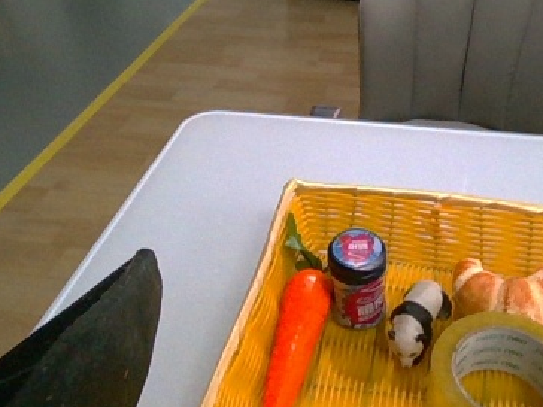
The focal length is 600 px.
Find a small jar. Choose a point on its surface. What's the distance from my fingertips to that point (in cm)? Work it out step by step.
Where the fingertips would meet: pixel (391, 275), depth ~ 10.2 cm
Small jar: pixel (358, 252), depth ~ 46.8 cm
Ahead = object depth - fingertip depth = 46.8 - 10.2 = 36.6 cm
Right of the fingertips ~ 0.7 cm
Down from the fingertips ~ 5.9 cm
Total distance = sqrt(ahead**2 + right**2 + down**2) = sqrt(36.6**2 + 0.7**2 + 5.9**2) = 37.1 cm
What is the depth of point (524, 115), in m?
1.068
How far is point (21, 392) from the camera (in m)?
0.067
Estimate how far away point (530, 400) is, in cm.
45.4
